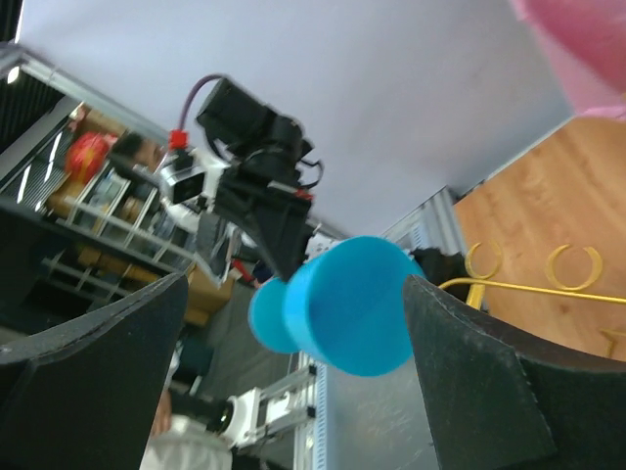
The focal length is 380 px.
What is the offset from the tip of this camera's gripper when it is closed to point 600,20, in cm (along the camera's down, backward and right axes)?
(-25.3, -26.7, 32.6)

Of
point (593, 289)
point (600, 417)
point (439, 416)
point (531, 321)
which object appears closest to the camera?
point (600, 417)

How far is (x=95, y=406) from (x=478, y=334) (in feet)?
0.289

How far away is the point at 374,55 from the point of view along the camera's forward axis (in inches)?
28.73

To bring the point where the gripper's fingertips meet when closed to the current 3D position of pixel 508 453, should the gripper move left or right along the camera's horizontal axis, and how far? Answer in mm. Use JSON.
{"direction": "right", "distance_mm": 45}

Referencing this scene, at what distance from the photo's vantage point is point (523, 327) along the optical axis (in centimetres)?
61.7

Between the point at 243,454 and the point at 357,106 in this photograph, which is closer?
the point at 357,106

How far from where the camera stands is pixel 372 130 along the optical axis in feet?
2.772

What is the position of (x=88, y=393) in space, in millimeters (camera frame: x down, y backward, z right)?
(35, -82, -48)

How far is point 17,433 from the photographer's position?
0.063m

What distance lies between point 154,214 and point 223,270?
12.123 feet

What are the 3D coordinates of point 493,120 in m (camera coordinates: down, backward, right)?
(-0.240, -0.813, 0.394)

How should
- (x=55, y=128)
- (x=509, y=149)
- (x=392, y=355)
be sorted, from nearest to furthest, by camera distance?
1. (x=392, y=355)
2. (x=509, y=149)
3. (x=55, y=128)

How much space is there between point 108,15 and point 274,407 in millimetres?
1019

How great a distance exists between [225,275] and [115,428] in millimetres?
848

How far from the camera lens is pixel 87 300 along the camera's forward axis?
423.9cm

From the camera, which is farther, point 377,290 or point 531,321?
point 531,321

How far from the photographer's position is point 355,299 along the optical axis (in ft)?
0.754

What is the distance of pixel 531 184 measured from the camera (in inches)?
28.95

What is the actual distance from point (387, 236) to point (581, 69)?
646 millimetres

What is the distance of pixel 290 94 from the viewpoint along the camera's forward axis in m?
0.790

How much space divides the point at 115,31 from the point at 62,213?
13.133ft

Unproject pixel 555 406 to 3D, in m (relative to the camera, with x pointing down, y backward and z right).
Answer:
(0.026, -0.057, 0.037)

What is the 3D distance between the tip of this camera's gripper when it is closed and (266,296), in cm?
22.4

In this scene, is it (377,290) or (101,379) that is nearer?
(101,379)

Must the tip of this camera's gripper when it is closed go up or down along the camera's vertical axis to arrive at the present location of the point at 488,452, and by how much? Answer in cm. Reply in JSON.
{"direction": "down", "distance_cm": 2.7}

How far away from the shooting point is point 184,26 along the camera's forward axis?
2.315 ft
